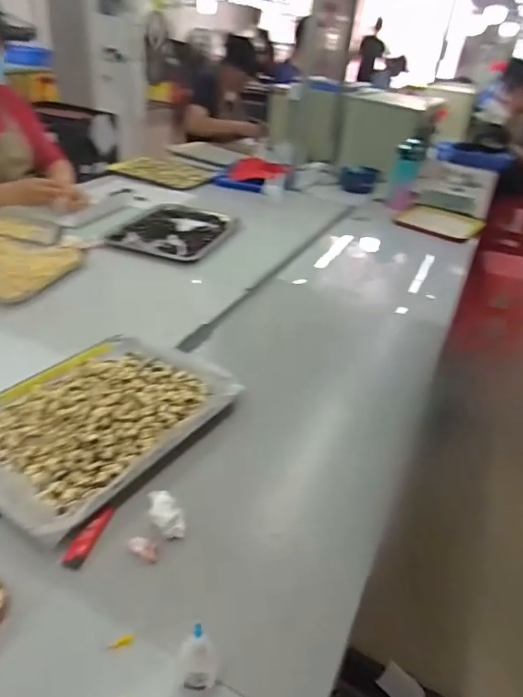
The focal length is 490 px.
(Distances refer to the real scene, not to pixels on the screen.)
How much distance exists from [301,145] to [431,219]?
25.97 inches

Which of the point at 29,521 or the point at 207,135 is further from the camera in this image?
the point at 207,135

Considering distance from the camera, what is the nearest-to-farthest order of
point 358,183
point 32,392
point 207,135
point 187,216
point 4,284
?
point 32,392 < point 4,284 < point 187,216 < point 358,183 < point 207,135

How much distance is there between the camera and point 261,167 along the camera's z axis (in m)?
1.696

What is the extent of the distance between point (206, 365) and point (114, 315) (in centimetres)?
30.7

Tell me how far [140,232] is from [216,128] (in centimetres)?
122.8

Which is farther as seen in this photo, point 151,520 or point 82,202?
point 82,202

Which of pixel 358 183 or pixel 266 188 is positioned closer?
pixel 266 188

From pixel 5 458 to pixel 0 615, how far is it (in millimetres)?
193

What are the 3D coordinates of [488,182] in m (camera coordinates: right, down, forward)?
(1.082, -0.792, 2.332)

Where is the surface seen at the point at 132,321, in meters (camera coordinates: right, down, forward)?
(-0.269, -0.056, 1.018)

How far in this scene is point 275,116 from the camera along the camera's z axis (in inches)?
78.48

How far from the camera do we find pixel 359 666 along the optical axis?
3.119ft

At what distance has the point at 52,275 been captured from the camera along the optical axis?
1.002 m

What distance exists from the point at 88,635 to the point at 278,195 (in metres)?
1.417

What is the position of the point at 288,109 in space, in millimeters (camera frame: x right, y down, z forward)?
(106, -940, 1923)

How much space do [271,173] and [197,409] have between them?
3.841 ft

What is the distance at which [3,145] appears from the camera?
4.462 ft

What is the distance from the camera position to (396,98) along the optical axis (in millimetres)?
2120

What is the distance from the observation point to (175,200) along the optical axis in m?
1.530

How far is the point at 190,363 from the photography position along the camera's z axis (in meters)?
0.818

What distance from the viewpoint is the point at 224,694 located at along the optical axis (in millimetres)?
420

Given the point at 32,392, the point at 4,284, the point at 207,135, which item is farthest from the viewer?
the point at 207,135
